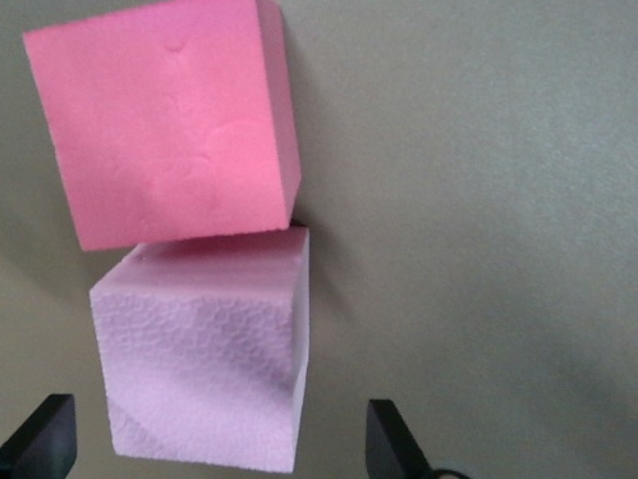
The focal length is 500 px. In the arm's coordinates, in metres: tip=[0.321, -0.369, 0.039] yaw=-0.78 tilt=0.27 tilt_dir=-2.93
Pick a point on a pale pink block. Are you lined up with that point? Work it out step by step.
Pale pink block: pixel (205, 365)
Going straight down, the gripper lands at: (222, 423)
Gap right in the image ≈ 0.000 m
Gap up in the image ≈ 0.031 m
Image right, in the arm's axes = (cos(yaw), sin(yaw)) = (cos(-0.78), sin(-0.78)) = (0.711, -0.703)
Image up, in the arm's axes = (-sin(yaw), cos(yaw)) = (0.703, 0.711)
Move = gap right × image right + gap up × image up = 0.000 × (0.711, -0.703) + 0.031 × (0.703, 0.711) = (0.022, 0.022) m
Goal = tip + move = (0.321, -0.369) + (0.022, 0.022) = (0.343, -0.347) m
Distance to move = √(0.022² + 0.022²) = 0.031 m
Lined up (within 0.02 m)? 0.031 ≥ 0.02, so no
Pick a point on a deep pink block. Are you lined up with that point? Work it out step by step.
Deep pink block: pixel (166, 115)
Going straight down, the gripper lands at: (222, 423)
Gap right in the image ≈ -0.007 m
Gap up in the image ≈ 0.100 m
Image right, in the arm's axes = (cos(yaw), sin(yaw)) = (cos(-0.78), sin(-0.78)) = (0.711, -0.703)
Image up, in the arm's axes = (-sin(yaw), cos(yaw)) = (0.703, 0.711)
Move = gap right × image right + gap up × image up = -0.007 × (0.711, -0.703) + 0.100 × (0.703, 0.711) = (0.065, 0.076) m
Goal = tip + move = (0.321, -0.369) + (0.065, 0.076) = (0.386, -0.293) m
Distance to move = √(0.065² + 0.076²) = 0.100 m
Lined up (within 0.02 m)? 0.100 ≥ 0.02, so no
